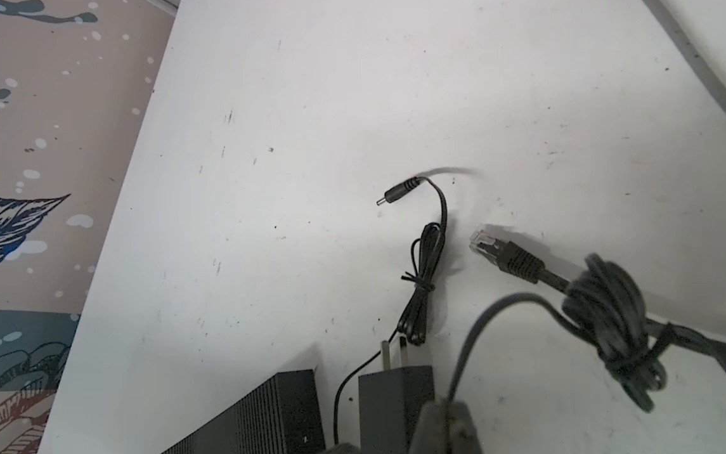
From where this photo was taken, how far away is the spot at (94, 308)? [centimeters]
Answer: 59.3 centimeters
how far between the spot at (206, 342) and the spot at (229, 80)
[centimeters]
Answer: 26.4 centimeters
Range to the spot at (283, 337)? [centimeters]
Answer: 33.9 centimeters
